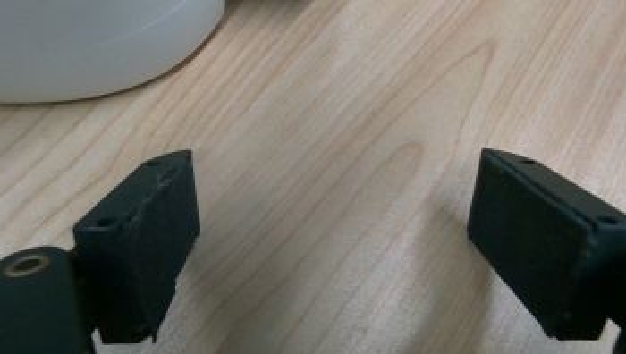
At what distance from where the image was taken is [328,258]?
0.333 feet

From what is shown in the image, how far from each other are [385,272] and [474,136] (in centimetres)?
5.1

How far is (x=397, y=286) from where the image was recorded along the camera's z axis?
0.10 m

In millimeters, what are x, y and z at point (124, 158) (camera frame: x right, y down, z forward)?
(-55, -5, 113)

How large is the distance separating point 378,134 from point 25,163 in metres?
0.10

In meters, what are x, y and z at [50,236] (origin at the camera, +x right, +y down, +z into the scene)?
(-0.071, 0.016, 0.103)

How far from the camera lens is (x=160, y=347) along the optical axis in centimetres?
9.1

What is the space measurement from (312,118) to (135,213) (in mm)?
65

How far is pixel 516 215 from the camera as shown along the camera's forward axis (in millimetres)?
79

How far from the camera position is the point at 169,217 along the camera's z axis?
8.0cm

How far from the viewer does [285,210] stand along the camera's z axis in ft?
0.35

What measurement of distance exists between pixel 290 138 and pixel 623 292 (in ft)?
0.28

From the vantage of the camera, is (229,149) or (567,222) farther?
(229,149)

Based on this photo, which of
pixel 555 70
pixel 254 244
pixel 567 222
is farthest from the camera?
pixel 555 70

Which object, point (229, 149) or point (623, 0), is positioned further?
point (623, 0)

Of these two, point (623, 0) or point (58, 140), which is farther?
point (623, 0)

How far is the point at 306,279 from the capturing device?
99 mm

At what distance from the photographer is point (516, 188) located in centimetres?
7.8

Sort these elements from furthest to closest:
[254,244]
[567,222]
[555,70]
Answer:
[555,70], [254,244], [567,222]

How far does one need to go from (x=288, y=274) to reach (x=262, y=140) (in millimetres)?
41

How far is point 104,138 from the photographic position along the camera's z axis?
0.380 ft

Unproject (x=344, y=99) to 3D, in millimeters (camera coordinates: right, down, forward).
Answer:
(10, -24, 123)

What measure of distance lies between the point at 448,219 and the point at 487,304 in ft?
0.08
